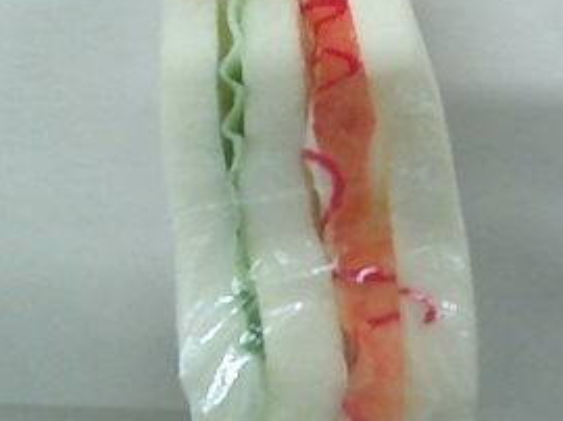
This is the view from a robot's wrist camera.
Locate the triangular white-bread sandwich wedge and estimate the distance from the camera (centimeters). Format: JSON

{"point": [326, 313], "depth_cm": 12.7}

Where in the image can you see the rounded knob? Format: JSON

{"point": null}

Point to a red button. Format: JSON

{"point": null}

